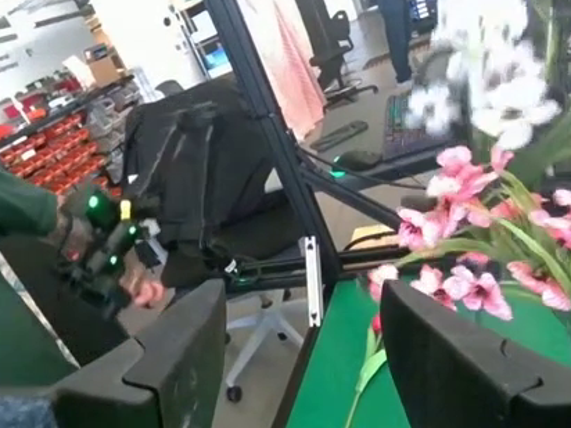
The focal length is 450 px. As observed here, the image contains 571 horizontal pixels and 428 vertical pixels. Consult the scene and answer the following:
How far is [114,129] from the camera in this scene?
13.804ft

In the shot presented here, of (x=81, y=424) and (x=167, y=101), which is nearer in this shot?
(x=81, y=424)

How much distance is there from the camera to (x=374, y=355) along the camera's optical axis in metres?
0.628

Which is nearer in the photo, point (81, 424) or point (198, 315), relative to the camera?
point (81, 424)

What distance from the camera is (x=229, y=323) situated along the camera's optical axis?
7.425 feet

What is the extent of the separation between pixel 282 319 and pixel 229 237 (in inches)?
18.21

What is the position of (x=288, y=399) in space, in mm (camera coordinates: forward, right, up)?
(630, 5, -265)

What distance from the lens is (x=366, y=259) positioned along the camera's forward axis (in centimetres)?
83.8

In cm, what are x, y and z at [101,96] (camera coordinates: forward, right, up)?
(417.0, -174.0, 111.4)

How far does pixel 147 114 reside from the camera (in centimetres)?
186.5

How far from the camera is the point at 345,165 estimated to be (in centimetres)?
108.0

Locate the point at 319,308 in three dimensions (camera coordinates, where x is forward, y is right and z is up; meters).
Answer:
(0.764, 0.057, -0.162)

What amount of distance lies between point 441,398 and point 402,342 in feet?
0.052

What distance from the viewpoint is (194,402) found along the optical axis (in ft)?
0.247

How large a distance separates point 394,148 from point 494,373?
101.7 cm

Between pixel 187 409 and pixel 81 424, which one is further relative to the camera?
pixel 187 409

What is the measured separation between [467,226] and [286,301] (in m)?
1.898

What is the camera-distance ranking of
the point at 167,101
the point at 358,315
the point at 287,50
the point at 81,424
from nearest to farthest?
the point at 81,424
the point at 358,315
the point at 167,101
the point at 287,50

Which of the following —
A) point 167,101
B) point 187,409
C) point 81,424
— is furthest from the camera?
point 167,101

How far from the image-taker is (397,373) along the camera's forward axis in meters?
0.094

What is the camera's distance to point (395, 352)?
94 millimetres

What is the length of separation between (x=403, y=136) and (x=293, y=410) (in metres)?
0.709

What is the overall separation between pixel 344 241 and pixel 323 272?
0.288 ft
